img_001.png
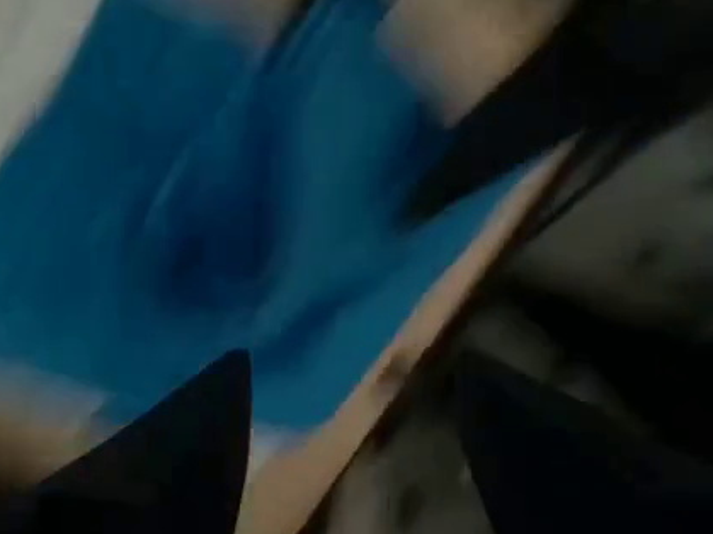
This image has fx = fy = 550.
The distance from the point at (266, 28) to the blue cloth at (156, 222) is 11.6 cm.
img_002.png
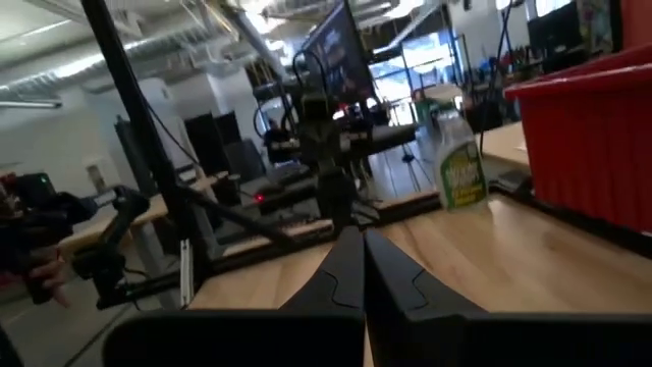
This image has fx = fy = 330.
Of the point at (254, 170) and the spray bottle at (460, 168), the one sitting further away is the point at (254, 170).
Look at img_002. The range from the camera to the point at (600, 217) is 47.2 cm.
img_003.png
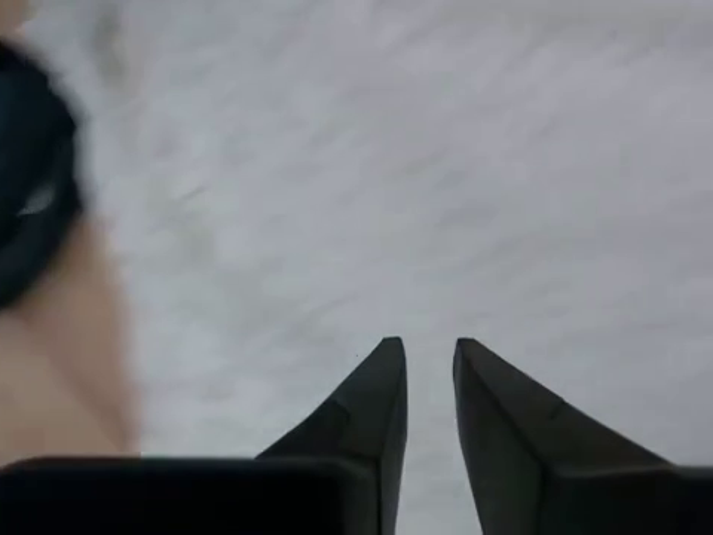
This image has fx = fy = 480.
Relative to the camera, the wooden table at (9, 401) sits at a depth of 34.6 cm.
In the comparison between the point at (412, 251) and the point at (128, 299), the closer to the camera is the point at (412, 251).
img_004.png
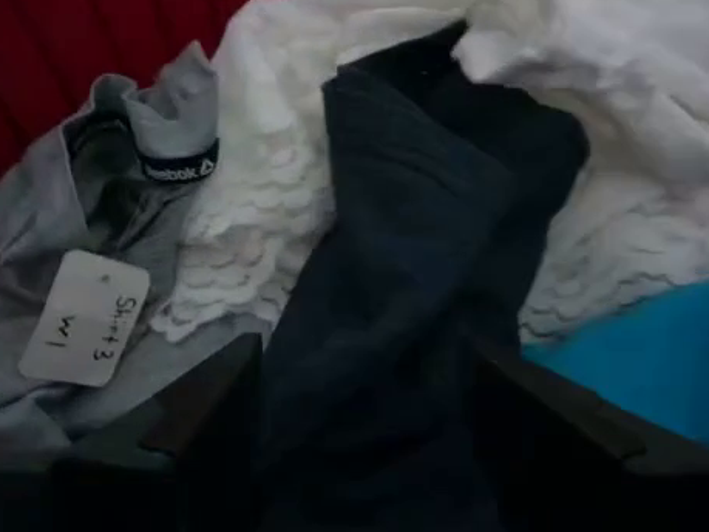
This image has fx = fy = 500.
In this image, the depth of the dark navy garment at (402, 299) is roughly 15.0 cm.
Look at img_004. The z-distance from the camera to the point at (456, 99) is 18.9 cm.
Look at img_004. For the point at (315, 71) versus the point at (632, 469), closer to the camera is the point at (632, 469).
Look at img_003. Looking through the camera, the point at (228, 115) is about 29.0 cm away.
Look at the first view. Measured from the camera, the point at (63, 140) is 25.4 cm away.
